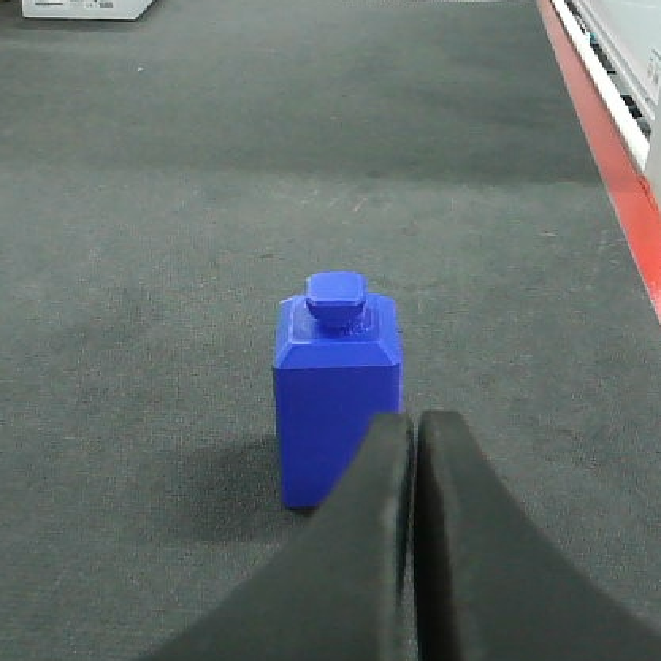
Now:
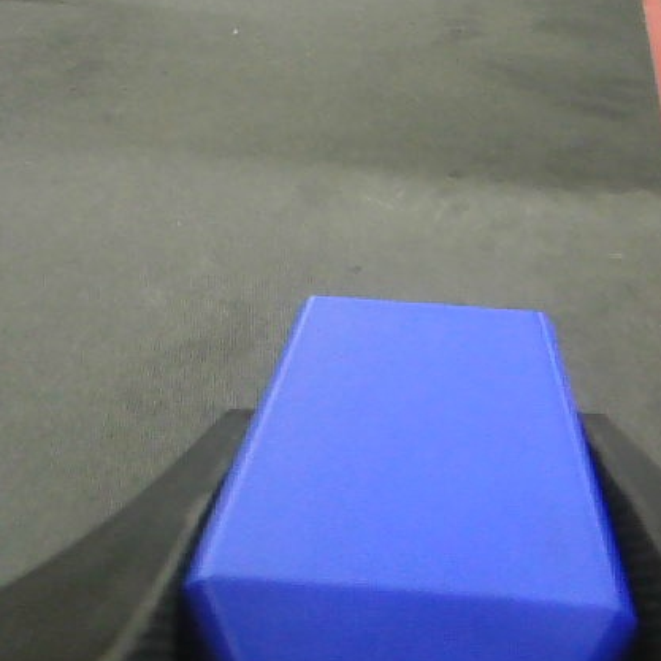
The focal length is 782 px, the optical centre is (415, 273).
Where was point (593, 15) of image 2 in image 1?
[505, 52]
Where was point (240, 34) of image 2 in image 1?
[144, 71]
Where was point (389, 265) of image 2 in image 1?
[304, 251]
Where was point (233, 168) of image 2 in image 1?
[131, 176]
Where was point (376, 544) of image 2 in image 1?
out of view
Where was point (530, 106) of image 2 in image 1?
[448, 120]
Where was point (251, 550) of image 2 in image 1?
out of view
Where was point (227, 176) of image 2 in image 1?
[124, 183]
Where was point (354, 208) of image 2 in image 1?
[265, 205]
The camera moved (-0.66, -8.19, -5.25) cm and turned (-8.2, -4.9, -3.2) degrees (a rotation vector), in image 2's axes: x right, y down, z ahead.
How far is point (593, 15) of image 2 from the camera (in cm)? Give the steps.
Match in image 1: (505, 52)
Lens distortion: small
Corrected for the turn = (505, 52) rotated by (8.2, 4.9, 3.2) degrees = (597, -71)
Disparity in y = -71 − 15 = -86 px
Pixels from centre = -71 − 273 = -344 px
Depth = (focal length × move down − pixels from centre × move ahead) ÷ disparity = (782 × (-8.19) − (-344) × (-5.25)) ÷ (-86) = (-6404.58 − 1806) ÷ (-86) = -8210.58 ÷ (-86) = 95.5 cm
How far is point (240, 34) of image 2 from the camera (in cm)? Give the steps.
Match in image 1: (144, 71)
Lens distortion: small
Corrected for the turn = (144, 71) rotated by (8.2, 4.9, 3.2) degrees = (221, -61)
Disparity in y = -61 − 34 = -95 px
Pixels from centre = -61 − 273 = -334 px
Depth = (focal length × move down − pixels from centre × move ahead) ÷ disparity = (782 × (-8.19) − (-334) × (-5.25)) ÷ (-95) = (-6404.58 − 1753.5) ÷ (-95) = -8158.08 ÷ (-95) = 85.9 cm
